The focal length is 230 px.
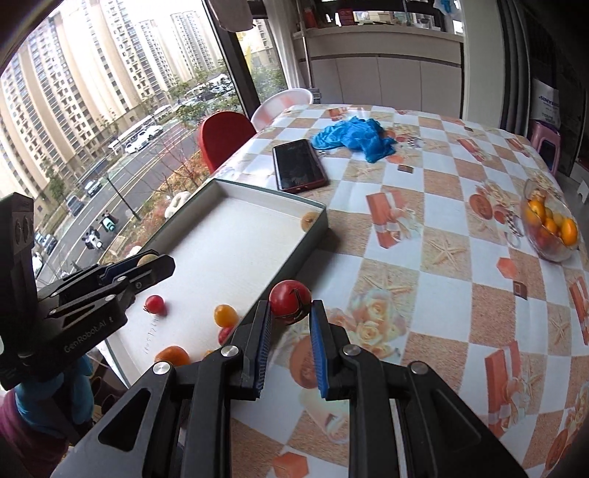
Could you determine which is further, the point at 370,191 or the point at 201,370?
the point at 370,191

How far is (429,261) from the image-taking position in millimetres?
210

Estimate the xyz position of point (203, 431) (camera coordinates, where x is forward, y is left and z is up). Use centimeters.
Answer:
(4.2, 2.2, -4.7)

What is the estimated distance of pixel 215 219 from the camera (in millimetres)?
329

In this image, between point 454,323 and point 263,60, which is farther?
point 263,60

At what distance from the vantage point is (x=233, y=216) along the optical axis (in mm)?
323

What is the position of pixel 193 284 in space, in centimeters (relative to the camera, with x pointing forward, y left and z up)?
(26.1, 11.9, -4.1)

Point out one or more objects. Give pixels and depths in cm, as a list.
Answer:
- yellow tomato (225, 314): 20.6 cm
- red cherry tomato (289, 297): 11.3 cm

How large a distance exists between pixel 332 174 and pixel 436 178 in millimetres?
167

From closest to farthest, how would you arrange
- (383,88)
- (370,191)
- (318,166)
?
(370,191) < (318,166) < (383,88)

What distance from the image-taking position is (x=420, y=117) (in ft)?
1.385

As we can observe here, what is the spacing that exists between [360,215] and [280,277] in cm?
13.5

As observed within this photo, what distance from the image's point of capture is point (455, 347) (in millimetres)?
150

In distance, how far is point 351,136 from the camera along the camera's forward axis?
1.178ft

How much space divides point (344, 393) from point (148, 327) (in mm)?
262

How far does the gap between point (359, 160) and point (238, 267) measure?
264mm

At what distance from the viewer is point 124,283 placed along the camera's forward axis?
12.2 cm

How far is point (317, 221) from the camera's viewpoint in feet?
0.781
